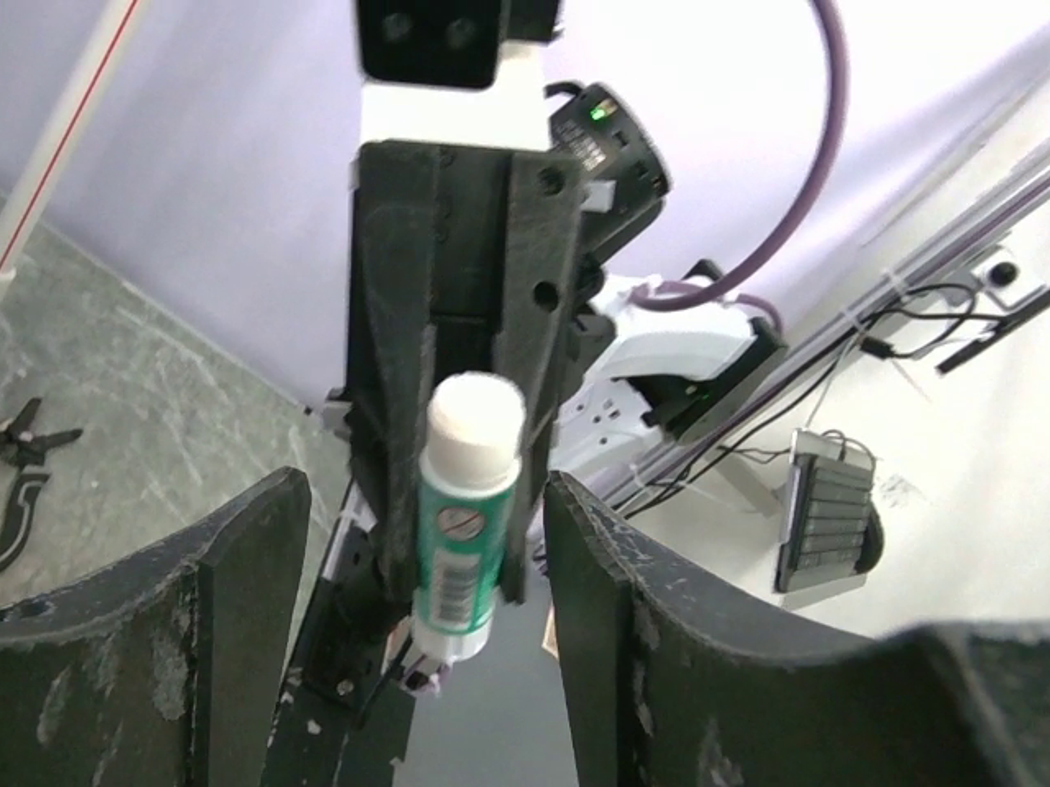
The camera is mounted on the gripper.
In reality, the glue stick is 2 cm wide.
